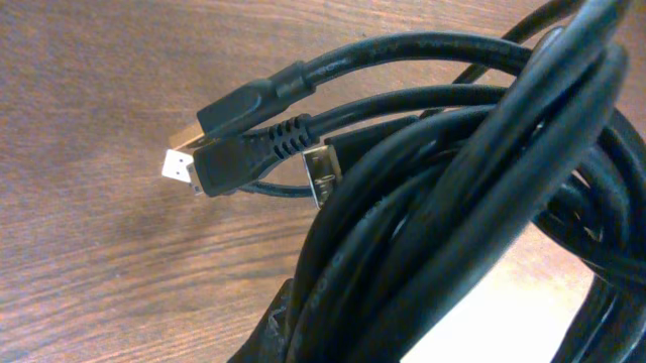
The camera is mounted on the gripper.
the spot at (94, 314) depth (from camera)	0.153 m.
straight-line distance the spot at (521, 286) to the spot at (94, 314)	0.311 m.
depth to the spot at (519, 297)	0.281 m.
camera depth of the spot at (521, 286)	0.284 m.
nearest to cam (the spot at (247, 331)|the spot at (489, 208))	The spot at (489, 208).
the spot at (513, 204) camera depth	0.061 m.
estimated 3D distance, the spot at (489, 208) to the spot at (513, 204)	0.004 m.
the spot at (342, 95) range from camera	0.230 m.
